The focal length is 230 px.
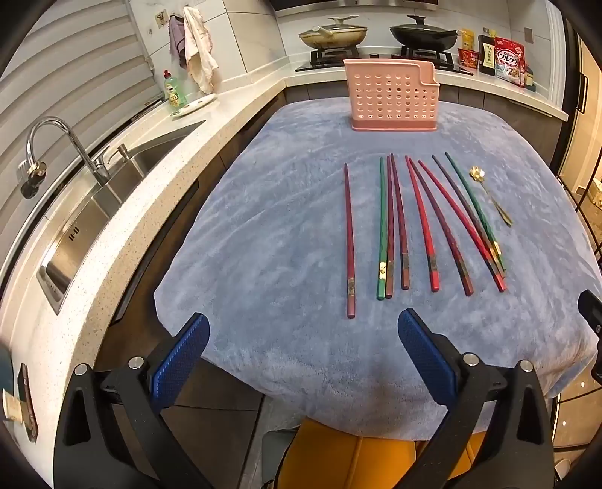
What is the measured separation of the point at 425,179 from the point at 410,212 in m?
0.077

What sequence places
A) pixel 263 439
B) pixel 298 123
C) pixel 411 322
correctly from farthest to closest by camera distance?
pixel 298 123 > pixel 263 439 > pixel 411 322

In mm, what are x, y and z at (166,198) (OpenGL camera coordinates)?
(-218, 74, -322)

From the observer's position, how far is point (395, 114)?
14.63 inches

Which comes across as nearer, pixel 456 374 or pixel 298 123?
pixel 456 374

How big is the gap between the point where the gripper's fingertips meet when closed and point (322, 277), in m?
0.105

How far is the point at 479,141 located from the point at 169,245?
62.5cm

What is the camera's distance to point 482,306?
173mm

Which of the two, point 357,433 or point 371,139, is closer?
point 357,433

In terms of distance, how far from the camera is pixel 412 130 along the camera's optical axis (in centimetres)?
38.7

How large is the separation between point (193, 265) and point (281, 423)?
75.1 cm

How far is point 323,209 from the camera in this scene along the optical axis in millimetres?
291

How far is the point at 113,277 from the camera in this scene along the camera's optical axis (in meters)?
0.231

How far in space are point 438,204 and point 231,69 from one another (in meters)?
0.910

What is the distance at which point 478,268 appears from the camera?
198 millimetres

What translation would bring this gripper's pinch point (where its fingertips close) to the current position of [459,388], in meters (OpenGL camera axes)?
(0.054, -0.014, 0.077)

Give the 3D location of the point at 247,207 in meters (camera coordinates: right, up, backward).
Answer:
(-0.078, 0.054, -0.324)

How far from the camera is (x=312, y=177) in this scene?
337 mm

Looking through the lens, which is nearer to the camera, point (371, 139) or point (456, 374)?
point (456, 374)

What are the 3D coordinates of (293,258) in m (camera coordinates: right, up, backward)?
(-0.009, -0.016, -0.255)

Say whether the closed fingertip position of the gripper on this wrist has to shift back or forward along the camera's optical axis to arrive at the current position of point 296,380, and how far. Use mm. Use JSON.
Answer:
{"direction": "forward", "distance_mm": 49}

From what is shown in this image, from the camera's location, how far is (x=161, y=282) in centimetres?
26.4

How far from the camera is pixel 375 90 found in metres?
0.340

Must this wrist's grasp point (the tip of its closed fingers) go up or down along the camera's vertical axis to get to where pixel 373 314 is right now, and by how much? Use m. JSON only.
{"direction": "down", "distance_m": 0.029}

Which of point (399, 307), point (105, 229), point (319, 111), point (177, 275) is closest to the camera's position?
point (399, 307)

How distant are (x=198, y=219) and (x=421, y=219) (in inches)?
12.49

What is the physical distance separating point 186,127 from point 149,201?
365 millimetres
